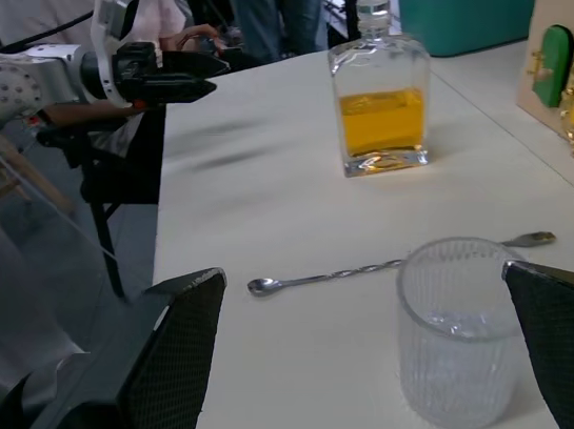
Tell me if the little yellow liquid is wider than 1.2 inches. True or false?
True.
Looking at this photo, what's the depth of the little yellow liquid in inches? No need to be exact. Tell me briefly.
Close to 16 inches.
